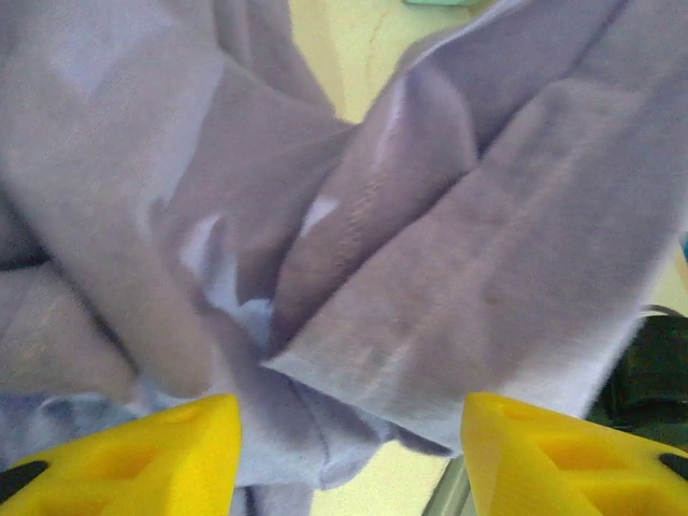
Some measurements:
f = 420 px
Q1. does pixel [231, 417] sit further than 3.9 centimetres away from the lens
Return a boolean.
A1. true

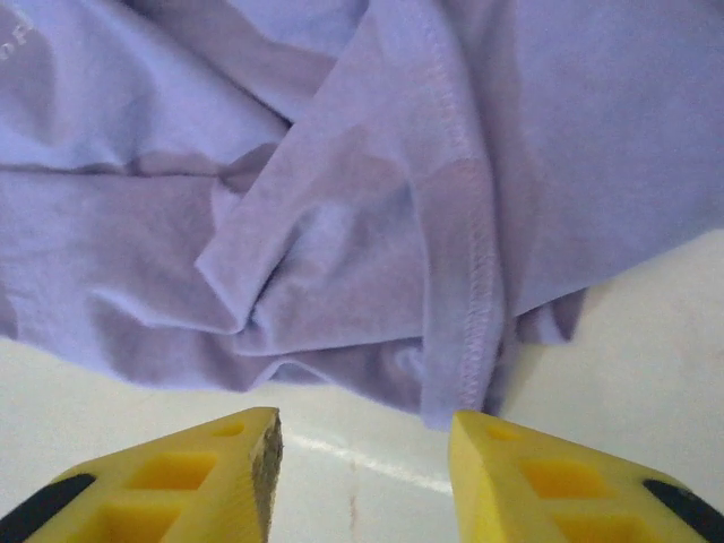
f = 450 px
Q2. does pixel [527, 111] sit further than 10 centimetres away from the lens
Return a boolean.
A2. true

